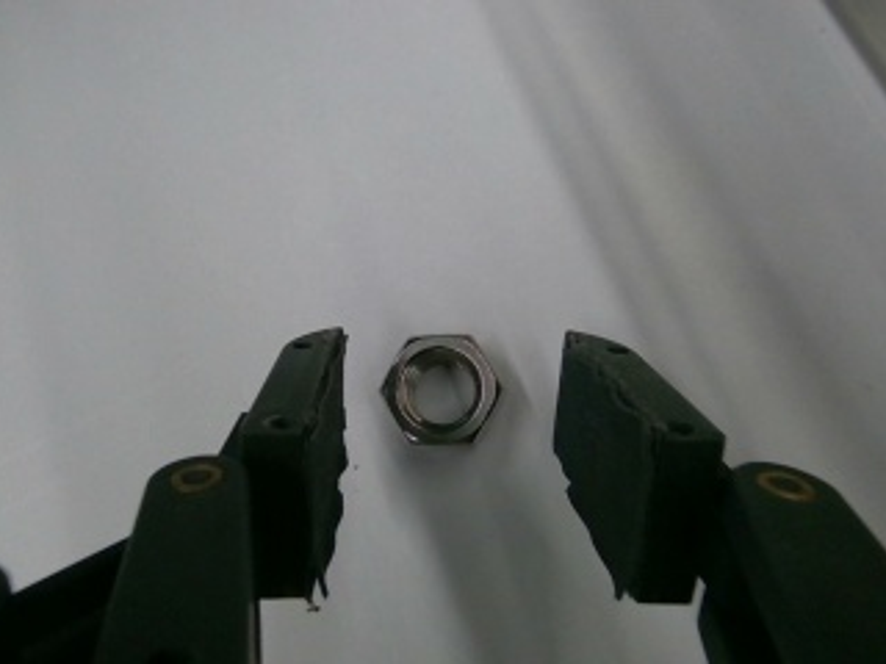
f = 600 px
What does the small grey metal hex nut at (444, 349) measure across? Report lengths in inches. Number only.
0.9
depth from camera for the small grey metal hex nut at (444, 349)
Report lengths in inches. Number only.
4.7
